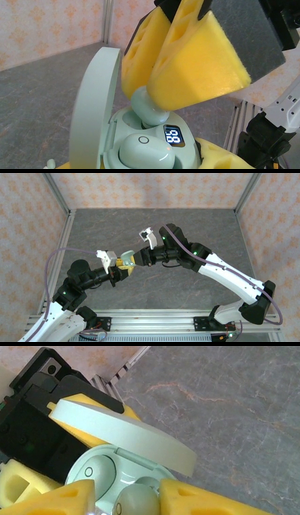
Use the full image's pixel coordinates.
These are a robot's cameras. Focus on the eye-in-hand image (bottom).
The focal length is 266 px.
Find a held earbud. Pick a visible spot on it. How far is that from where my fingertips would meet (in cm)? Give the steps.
Where the fingertips would meet: pixel (128, 491), depth ≈ 9.3 cm
Held earbud: pixel (135, 511), depth ≈ 8.6 cm
Forward = object depth − fingertip depth = 8.6 − 9.3 = -0.7 cm
Right of the fingertips ≈ 0.2 cm
Down from the fingertips ≈ 0.3 cm
Total distance = √(forward² + right² + down²) = √((-0.7)² + 0.2² + 0.3²) = 0.8 cm
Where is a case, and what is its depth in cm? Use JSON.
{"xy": [138, 465], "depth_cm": 10.7}
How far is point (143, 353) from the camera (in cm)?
64.3
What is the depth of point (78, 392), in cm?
13.8
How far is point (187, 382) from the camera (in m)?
0.515
